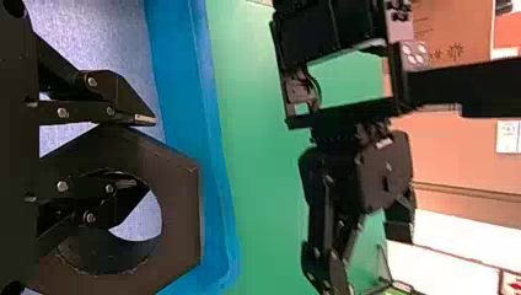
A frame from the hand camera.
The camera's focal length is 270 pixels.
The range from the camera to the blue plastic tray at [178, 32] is 28.7 centimetres.
